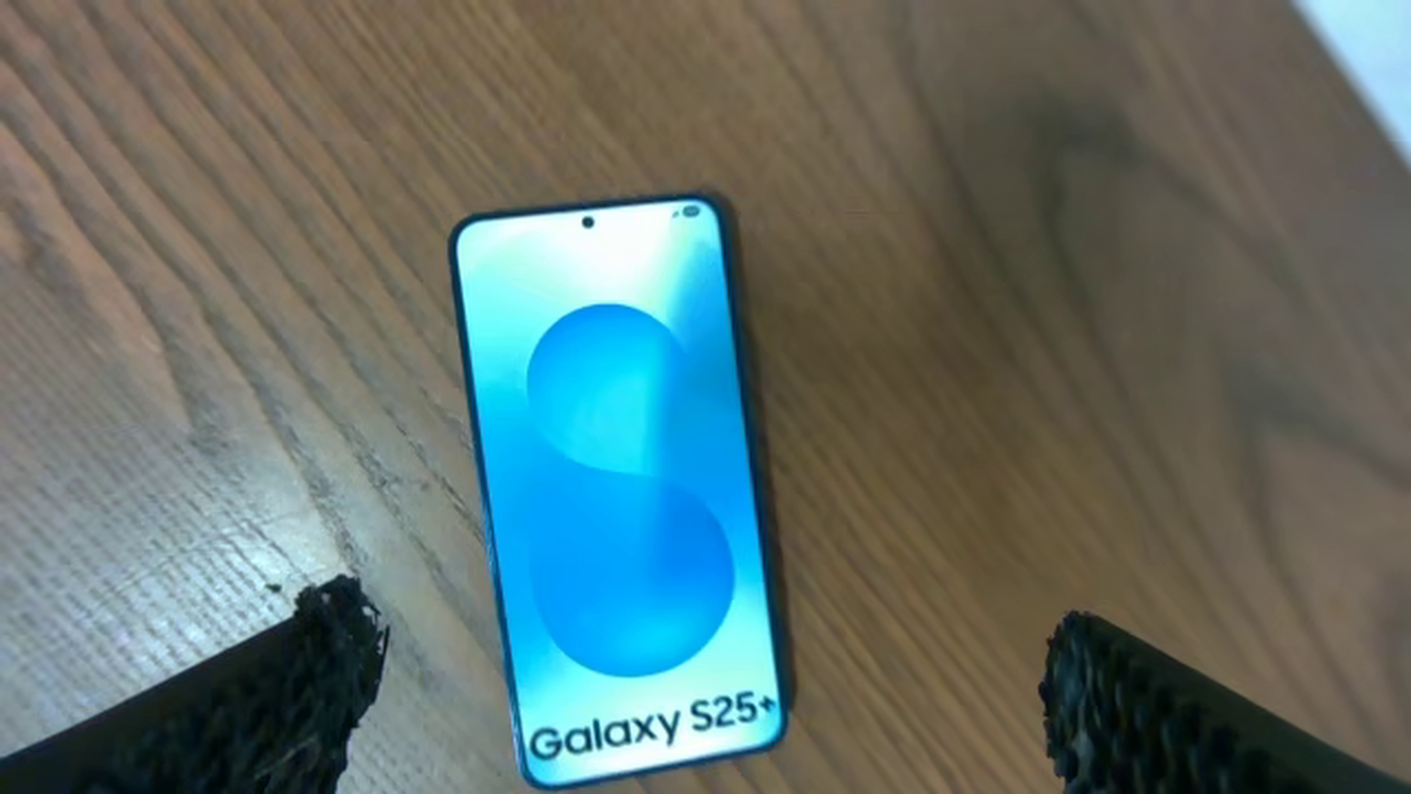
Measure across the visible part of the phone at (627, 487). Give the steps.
Physical span ≈ 7.6 cm
Opposite edges: (484, 505), (755, 472)
Apparent span = √((755 − 484)² + (505 − 472)²) = 273 px
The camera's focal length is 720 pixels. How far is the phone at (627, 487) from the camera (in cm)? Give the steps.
Distance from the camera = focal length × physical span ÷ apparent span = 720 × 7.6 ÷ 273 = 20.0 cm
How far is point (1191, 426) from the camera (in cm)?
24.0
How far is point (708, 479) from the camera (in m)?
0.204
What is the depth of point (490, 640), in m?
0.203
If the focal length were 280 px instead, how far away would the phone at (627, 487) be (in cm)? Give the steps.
Distance from the camera = focal length × physical span ÷ apparent span = 280 × 7.6 ÷ 273 = 7.8 cm
